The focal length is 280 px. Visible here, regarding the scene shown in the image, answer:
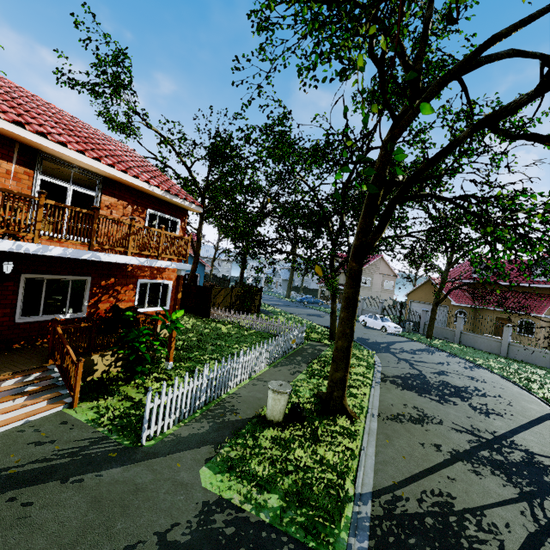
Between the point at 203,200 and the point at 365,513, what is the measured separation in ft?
69.1

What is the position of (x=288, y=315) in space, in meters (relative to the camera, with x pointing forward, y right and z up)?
(28.02, 1.36, -4.16)

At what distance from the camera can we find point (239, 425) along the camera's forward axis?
274 inches

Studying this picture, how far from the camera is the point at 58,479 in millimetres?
4590

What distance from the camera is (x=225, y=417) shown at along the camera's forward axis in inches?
286

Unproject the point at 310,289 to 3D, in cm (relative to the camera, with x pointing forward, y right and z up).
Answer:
(6112, 793, -315)

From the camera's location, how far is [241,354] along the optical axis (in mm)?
9406

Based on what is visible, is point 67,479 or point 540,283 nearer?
point 67,479

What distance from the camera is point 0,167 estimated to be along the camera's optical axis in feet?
23.7

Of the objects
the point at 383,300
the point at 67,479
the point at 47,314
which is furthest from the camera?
the point at 383,300

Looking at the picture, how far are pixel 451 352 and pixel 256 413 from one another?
1872 cm

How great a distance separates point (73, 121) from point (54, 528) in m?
13.7

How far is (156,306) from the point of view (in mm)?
12898

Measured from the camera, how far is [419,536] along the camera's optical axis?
459 cm

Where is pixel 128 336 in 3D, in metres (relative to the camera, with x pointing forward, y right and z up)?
(8.20, -4.37, -1.83)

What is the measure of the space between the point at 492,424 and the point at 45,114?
18159 mm

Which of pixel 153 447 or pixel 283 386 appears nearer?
pixel 153 447

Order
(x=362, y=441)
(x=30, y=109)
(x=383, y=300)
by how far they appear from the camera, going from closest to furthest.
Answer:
(x=362, y=441)
(x=30, y=109)
(x=383, y=300)

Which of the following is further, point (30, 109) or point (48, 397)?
point (30, 109)

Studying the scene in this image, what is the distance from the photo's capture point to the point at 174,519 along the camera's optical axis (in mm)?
4195

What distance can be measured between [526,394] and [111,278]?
19209 mm

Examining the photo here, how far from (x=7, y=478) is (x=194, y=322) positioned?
1297 cm

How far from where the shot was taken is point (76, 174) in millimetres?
10398
